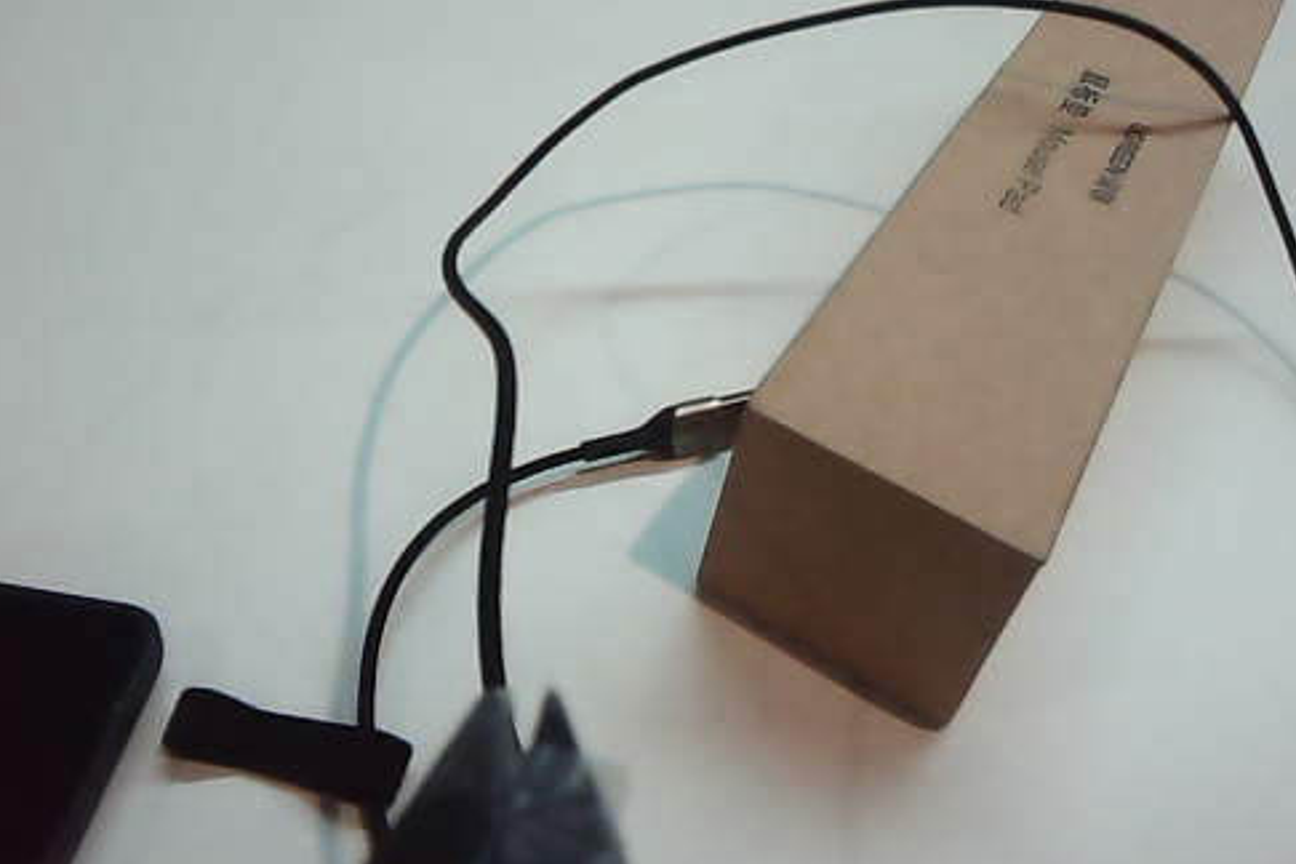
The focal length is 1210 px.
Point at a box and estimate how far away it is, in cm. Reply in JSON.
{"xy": [918, 438], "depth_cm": 25.2}
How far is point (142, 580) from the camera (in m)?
0.28
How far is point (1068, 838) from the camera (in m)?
0.26
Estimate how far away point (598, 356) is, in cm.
35.3
